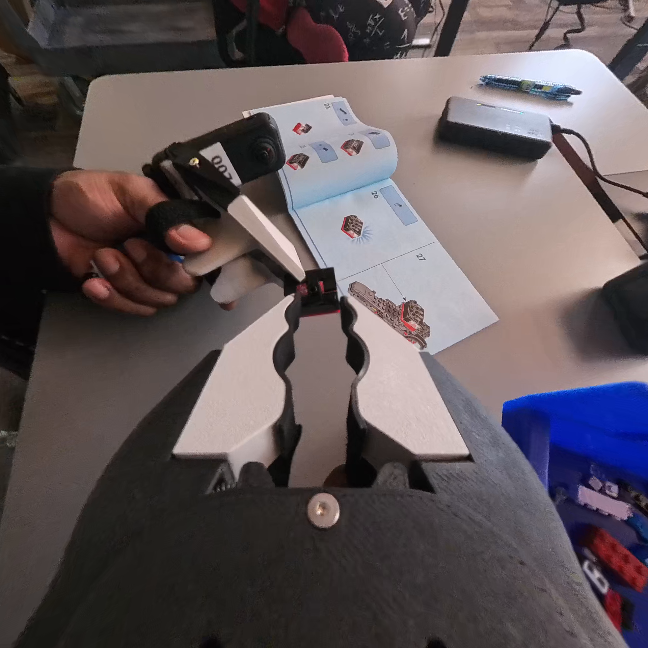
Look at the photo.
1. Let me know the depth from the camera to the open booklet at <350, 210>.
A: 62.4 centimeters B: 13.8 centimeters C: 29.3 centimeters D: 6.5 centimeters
C
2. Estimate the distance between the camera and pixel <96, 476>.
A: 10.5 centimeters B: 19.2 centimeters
B
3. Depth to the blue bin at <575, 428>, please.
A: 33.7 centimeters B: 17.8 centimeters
B
